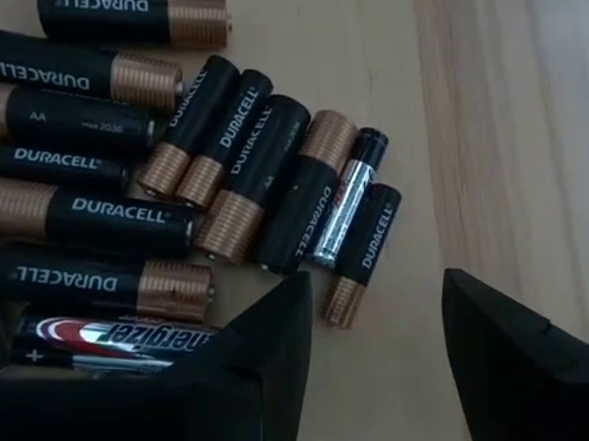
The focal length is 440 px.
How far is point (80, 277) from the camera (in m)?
0.101
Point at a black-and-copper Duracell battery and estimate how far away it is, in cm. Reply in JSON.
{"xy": [20, 59], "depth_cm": 10.8}
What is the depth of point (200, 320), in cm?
11.1
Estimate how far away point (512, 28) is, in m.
0.163
